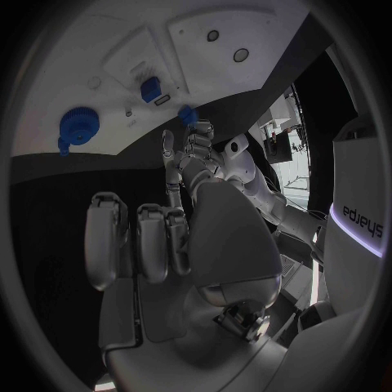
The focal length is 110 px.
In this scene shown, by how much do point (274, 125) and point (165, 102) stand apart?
173.4 cm

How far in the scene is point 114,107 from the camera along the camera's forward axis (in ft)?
0.37

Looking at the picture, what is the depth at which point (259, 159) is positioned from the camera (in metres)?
1.35

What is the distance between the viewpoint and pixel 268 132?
1354 mm

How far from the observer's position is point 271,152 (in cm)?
144.7

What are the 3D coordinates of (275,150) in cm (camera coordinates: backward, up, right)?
(-137.9, 57.1, 128.6)

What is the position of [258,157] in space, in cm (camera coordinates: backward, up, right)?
(-135.3, 42.3, 92.9)

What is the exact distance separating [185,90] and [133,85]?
0.08 meters

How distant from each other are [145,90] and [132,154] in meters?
0.26

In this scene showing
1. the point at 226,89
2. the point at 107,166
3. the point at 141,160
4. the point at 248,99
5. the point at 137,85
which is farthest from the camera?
the point at 141,160

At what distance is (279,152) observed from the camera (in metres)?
1.30

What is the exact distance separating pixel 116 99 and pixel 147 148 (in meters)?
0.24

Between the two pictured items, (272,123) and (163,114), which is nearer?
(163,114)

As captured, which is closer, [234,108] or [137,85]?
[137,85]

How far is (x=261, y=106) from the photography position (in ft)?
0.88

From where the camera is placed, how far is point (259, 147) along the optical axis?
134.8 cm

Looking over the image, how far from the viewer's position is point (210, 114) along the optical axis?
26.4 centimetres
